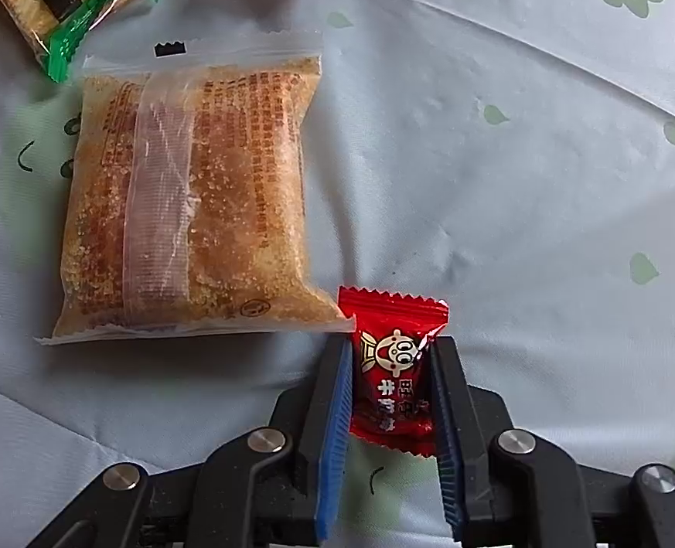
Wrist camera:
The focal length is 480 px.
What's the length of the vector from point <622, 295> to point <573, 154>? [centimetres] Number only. 5.1
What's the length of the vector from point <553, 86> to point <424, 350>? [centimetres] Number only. 10.6
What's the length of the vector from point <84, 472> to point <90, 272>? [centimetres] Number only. 5.7
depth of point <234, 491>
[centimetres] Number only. 7.0
